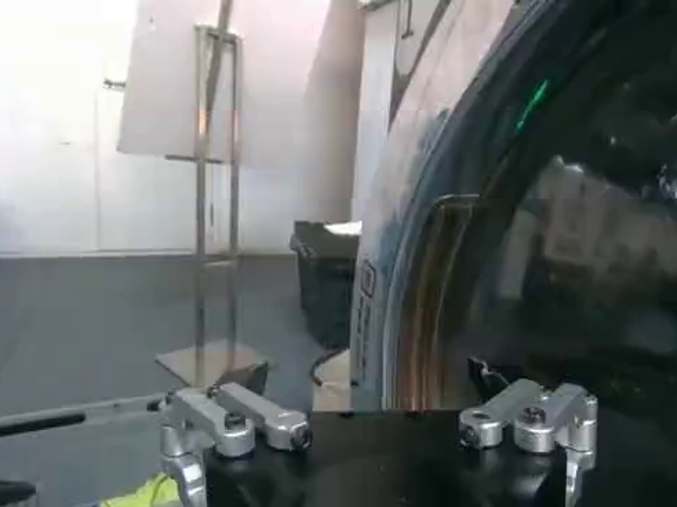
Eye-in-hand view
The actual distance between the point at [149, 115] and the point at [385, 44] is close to 1.02 metres.
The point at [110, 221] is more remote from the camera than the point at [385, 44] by 1.02 metres.
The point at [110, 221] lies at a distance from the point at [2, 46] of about 1.08 metres.
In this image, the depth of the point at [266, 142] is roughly 1.54 metres.
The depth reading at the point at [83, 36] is 2.68 metres.
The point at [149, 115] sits 1.28 metres from the camera.
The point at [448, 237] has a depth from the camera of 0.29 metres.
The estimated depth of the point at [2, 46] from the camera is 2.55 metres.
